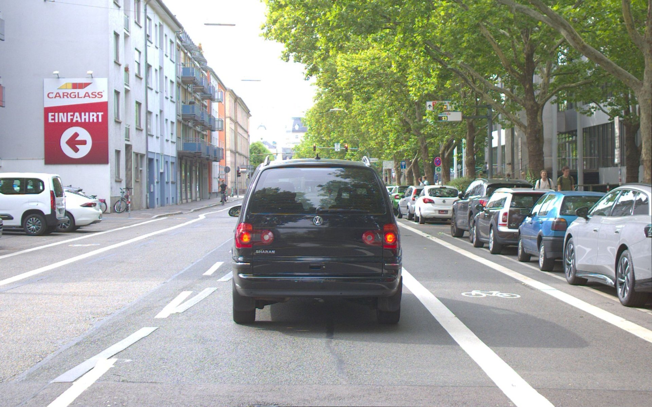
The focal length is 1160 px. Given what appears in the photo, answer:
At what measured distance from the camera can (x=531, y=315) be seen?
1334cm

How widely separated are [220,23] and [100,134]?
27.8ft

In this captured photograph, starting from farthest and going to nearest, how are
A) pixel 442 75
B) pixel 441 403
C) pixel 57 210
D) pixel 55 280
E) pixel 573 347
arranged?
pixel 442 75
pixel 57 210
pixel 55 280
pixel 573 347
pixel 441 403

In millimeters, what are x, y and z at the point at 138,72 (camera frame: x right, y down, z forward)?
(-9700, -6645, 61019)

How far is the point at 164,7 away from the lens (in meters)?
71.0

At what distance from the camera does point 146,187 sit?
62889 mm

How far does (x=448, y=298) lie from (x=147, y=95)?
50175mm

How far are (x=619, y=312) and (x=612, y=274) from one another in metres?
2.51

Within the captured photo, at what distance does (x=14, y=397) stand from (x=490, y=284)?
408 inches

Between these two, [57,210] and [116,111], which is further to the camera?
[116,111]

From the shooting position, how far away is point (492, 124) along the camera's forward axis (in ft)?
214

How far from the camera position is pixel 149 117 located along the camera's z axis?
65.4 meters

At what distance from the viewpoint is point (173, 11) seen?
7323 cm

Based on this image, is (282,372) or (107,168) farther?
(107,168)

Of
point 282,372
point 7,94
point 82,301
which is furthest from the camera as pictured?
point 7,94

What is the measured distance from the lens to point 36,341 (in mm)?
10861

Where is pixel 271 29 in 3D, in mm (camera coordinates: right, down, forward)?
(-2240, -7191, 49518)

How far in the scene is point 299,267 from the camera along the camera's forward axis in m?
11.0

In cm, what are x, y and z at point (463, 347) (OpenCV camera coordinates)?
(129, 136, 1070)

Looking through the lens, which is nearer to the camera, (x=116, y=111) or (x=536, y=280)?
(x=536, y=280)

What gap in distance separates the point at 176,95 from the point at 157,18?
31.1 ft

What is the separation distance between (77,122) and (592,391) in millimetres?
48317

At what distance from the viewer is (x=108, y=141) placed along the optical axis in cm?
5482
